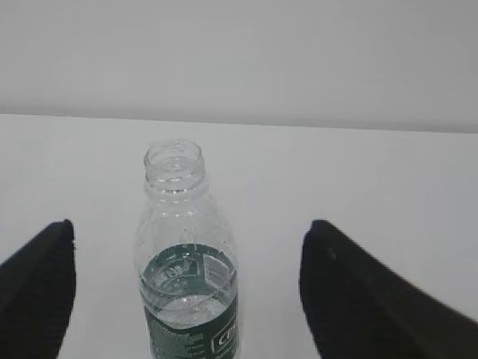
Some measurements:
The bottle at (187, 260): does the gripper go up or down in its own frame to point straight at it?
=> down
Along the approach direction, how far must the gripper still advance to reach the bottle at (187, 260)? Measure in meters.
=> 0.090
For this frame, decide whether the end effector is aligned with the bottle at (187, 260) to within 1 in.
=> No.
